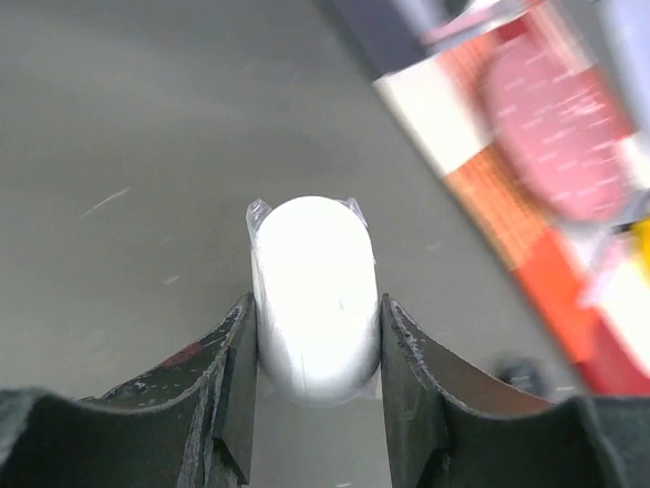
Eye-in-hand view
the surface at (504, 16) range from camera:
0.47 m
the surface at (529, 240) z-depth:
0.36 m
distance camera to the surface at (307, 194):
0.28 m
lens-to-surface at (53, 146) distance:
0.22 m
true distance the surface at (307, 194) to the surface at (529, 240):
0.20 m
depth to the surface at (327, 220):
0.14 m
